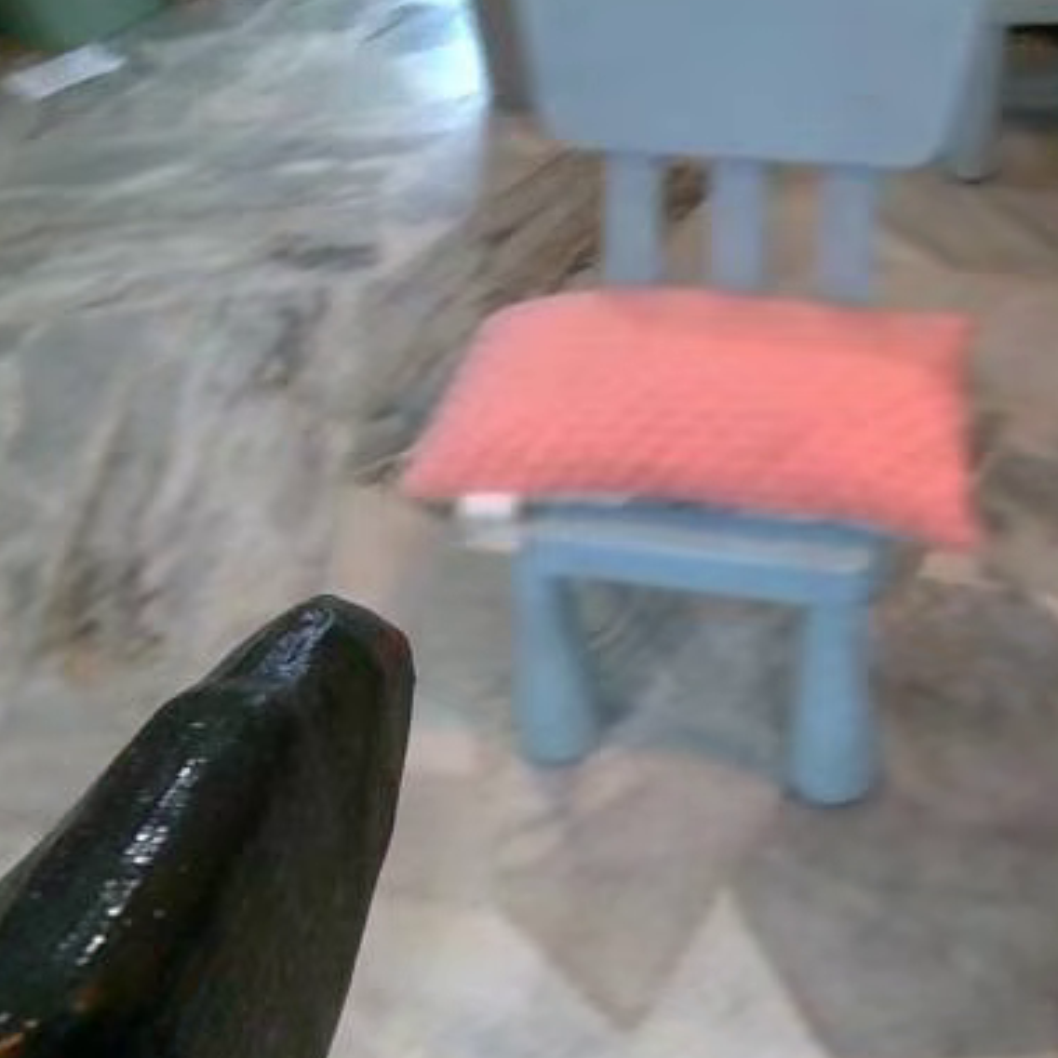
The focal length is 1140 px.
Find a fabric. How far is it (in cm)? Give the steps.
Pixel: (785, 406)
Edges: (456, 384), (968, 431)
Size in the image = √((968 − 456)² + (431 − 384)²) = 514 px
Actual size ≈ 40.4 cm
Depth = focal length × actual size ÷ size in the image = 1140 × 40.4 ÷ 514 = 89.6 cm
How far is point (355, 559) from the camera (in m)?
1.282
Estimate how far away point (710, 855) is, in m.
1.001
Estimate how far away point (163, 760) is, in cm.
7.1
